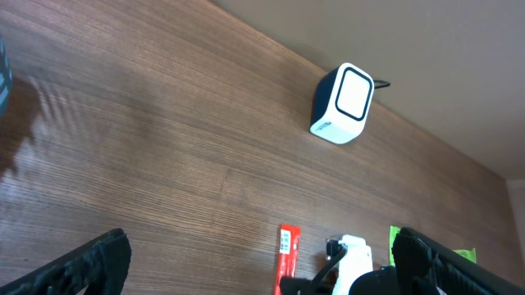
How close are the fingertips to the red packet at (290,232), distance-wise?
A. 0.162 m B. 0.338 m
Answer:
B.
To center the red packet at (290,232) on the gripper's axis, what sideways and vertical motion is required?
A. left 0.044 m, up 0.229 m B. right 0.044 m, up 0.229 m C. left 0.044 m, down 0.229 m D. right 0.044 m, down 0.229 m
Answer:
D.
